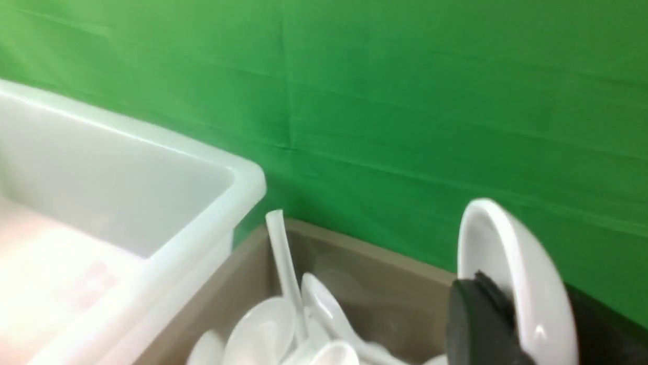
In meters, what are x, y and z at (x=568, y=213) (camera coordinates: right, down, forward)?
(0.144, 0.018, 0.277)

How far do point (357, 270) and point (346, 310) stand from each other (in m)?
0.04

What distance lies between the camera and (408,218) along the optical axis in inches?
13.31

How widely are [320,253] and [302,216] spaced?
3.5 centimetres

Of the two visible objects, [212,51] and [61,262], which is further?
[61,262]

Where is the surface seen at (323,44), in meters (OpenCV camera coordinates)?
(0.000, -0.087, 0.302)

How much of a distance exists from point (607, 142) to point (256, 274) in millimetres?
253

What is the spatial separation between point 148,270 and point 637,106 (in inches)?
10.87

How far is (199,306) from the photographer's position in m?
0.32

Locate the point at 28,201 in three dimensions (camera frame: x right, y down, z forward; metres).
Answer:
(-0.316, 0.020, 0.519)

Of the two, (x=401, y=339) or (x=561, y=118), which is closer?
(x=561, y=118)

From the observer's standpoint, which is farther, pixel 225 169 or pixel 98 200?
pixel 98 200

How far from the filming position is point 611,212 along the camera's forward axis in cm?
26.5

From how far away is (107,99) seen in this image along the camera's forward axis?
17.26 inches

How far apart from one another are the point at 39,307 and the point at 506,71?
0.43 m

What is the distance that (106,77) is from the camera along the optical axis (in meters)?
0.42

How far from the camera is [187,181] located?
1.235ft

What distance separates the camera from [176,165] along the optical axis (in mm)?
375

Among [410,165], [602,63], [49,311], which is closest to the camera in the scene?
[602,63]

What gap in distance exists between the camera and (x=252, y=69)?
0.34 metres

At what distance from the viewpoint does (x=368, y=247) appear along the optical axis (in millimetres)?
363

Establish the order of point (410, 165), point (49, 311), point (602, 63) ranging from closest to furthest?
point (602, 63), point (410, 165), point (49, 311)

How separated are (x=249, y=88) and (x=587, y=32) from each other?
21.8 cm
